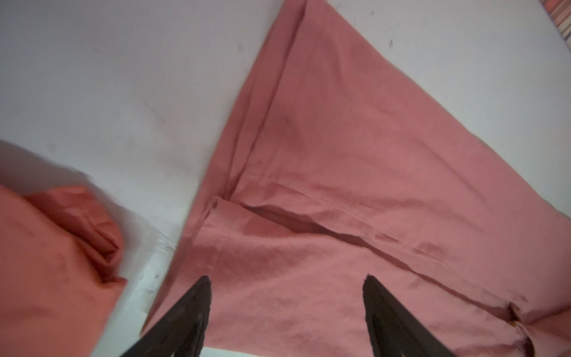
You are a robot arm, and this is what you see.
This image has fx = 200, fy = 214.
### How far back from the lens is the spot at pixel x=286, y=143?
159 millimeters

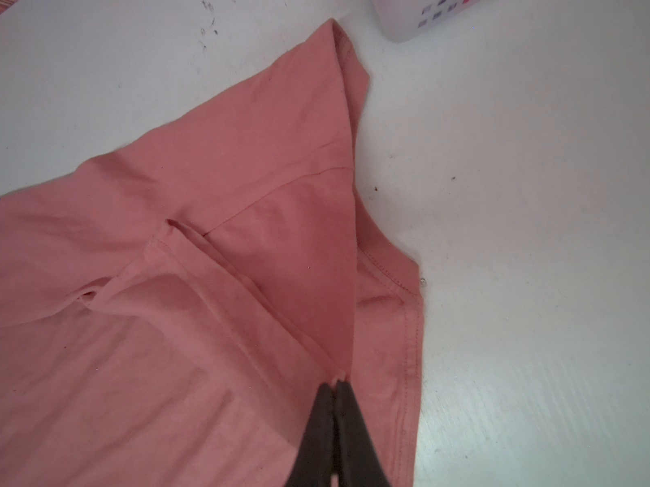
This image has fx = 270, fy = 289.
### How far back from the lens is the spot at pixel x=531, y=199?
178 millimeters

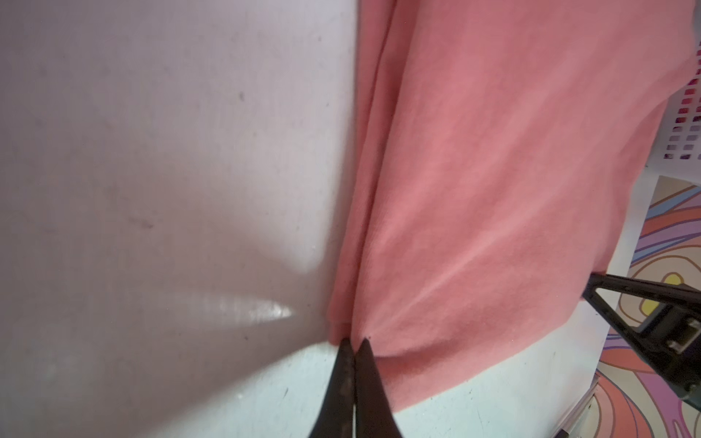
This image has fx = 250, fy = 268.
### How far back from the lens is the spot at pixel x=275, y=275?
84 millimeters

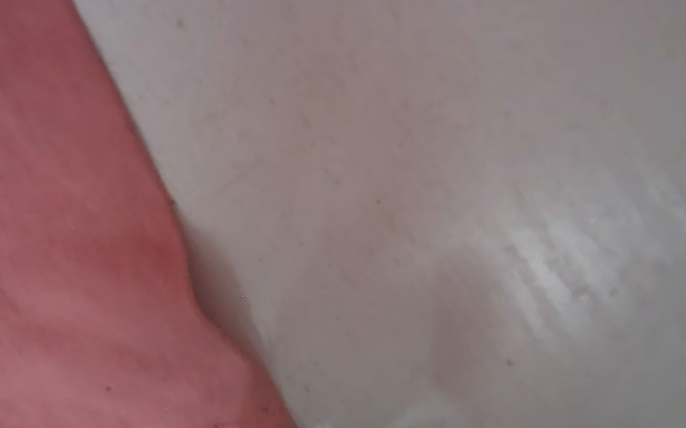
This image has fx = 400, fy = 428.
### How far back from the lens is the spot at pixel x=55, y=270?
87 millimeters

